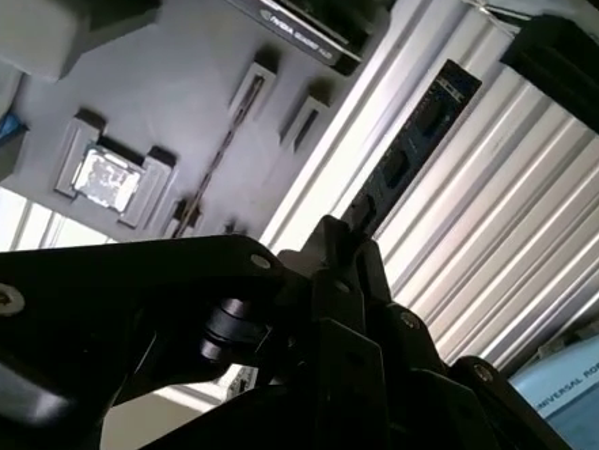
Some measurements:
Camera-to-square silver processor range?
Approx. 33 centimetres.
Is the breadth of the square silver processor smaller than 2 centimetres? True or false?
False.
